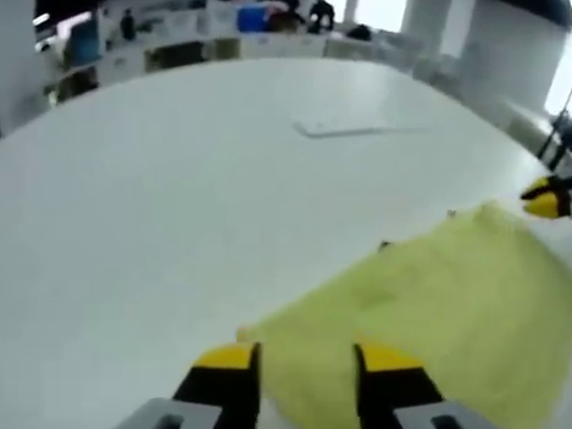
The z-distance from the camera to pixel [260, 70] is 64.4cm.
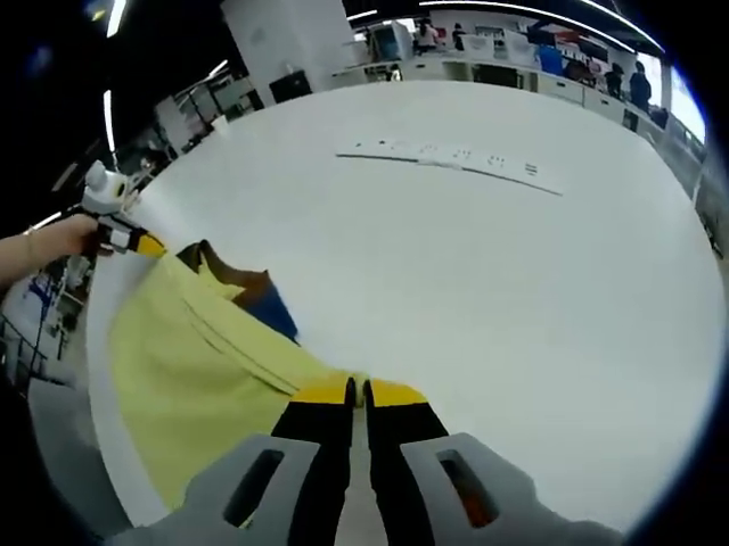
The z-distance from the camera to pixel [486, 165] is 22.0cm.
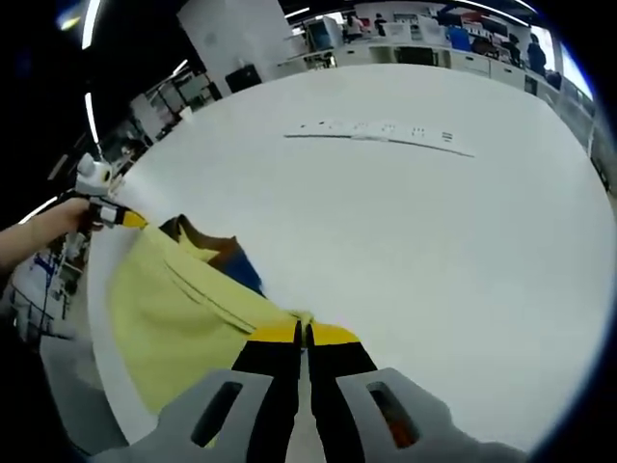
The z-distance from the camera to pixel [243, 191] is 26.3cm.
